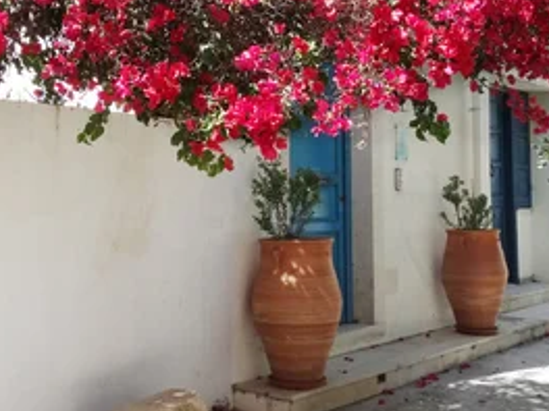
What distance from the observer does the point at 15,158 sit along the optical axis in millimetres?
4590

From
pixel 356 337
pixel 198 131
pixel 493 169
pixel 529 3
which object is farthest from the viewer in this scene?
pixel 493 169

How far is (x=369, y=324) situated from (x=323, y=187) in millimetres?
1149

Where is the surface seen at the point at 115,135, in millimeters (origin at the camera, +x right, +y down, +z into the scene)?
(-861, -376, 5184)

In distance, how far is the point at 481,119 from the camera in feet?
30.7

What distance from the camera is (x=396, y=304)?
8.12 m

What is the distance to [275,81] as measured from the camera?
3510mm

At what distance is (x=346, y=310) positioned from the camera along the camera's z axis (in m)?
7.98

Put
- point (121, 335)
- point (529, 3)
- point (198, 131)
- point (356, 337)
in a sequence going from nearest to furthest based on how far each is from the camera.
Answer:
point (198, 131)
point (529, 3)
point (121, 335)
point (356, 337)

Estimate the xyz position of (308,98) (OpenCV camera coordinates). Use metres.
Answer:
(0.13, -0.40, 3.62)

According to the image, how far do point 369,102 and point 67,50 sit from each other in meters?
1.21

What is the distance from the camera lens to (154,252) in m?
5.48

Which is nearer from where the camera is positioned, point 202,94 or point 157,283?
point 202,94

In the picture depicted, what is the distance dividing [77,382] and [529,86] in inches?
276

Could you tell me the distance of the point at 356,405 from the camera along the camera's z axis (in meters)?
6.50

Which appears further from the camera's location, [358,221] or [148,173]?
[358,221]

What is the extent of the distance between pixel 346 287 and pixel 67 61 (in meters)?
4.61

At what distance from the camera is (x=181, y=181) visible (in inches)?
224

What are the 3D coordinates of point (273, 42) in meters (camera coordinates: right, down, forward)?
(0.00, -0.64, 3.80)

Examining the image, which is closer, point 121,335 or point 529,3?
point 529,3

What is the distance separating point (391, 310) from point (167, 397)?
3317 millimetres

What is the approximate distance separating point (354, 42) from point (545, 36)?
1.34 metres

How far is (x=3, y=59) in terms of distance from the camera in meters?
4.34
